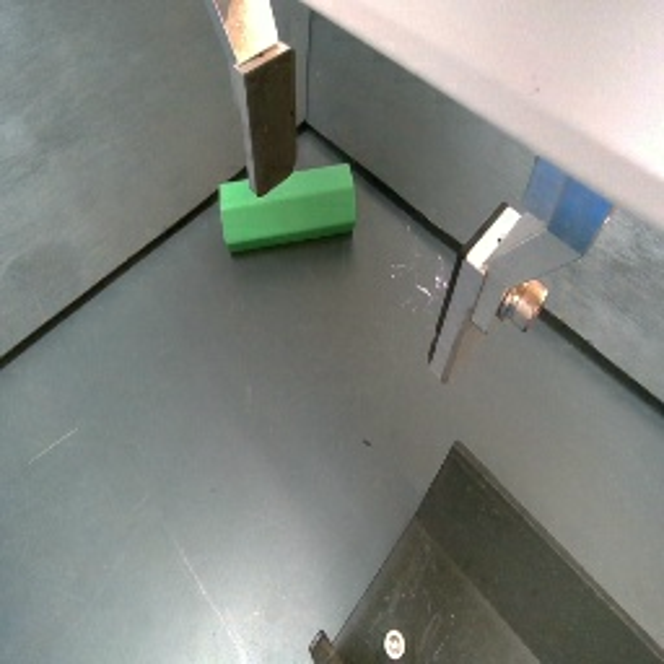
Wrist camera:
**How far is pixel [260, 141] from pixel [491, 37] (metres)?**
0.096 metres

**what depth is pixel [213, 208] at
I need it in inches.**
13.6 inches

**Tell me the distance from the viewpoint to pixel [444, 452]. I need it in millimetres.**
247 millimetres

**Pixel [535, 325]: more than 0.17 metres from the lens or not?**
yes

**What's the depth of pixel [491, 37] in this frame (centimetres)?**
6.5 centimetres

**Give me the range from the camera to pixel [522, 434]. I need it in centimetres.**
25.1 centimetres

